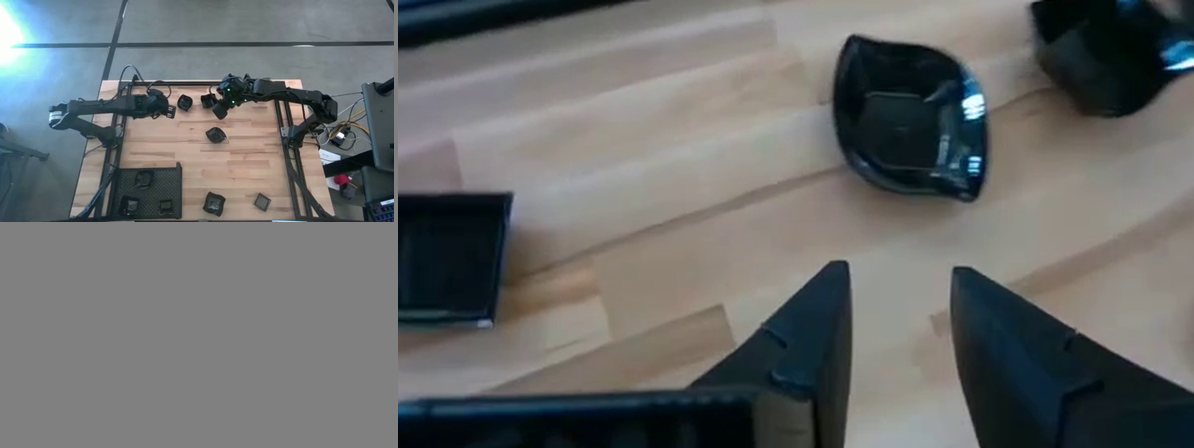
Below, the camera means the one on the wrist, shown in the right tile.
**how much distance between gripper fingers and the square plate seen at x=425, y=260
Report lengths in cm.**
That's about 24.7 cm.

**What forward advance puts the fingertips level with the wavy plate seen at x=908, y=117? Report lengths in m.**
Approx. 0.195 m.

